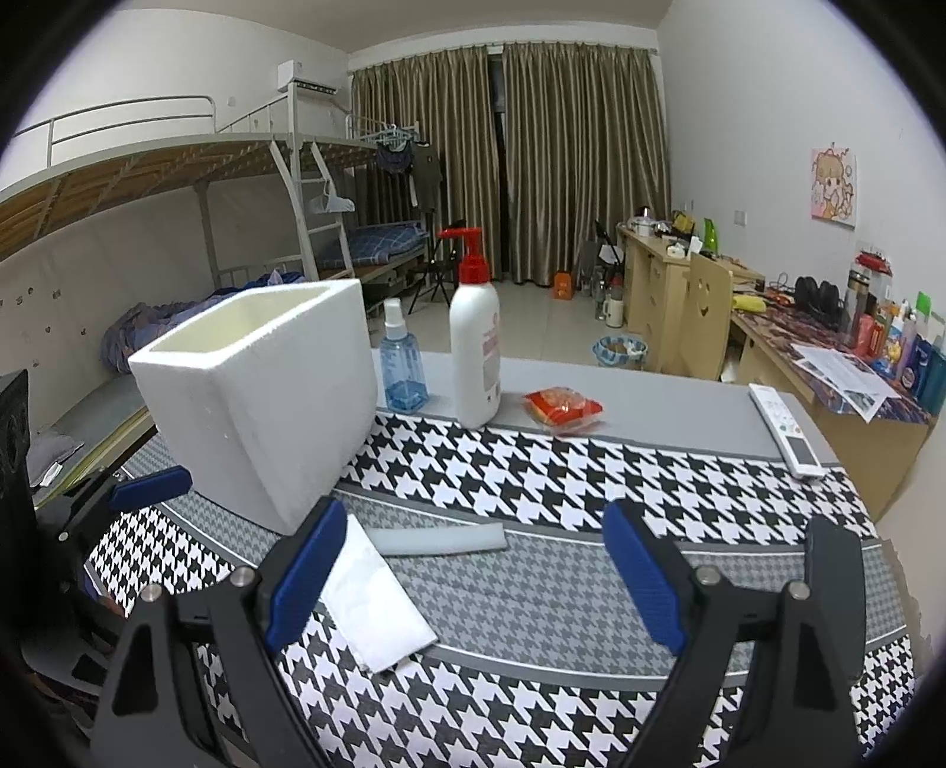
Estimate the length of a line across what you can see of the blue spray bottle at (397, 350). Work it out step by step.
True size: about 13.1 cm
Opposite edges: (387, 298), (410, 413)
Apparent size = sqrt((410 - 387)^2 + (413 - 298)^2) = 117 px
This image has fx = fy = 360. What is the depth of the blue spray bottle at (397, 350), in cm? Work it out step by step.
Depth = focal length * true size / apparent size = 360 * 13.1 / 117 = 40.3 cm
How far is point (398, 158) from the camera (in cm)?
240.7
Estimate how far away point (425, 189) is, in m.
3.11
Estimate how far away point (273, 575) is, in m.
0.07
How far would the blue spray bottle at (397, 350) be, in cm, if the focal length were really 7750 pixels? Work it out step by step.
Depth = focal length * true size / apparent size = 7750 * 13.1 / 117 = 867.7 cm
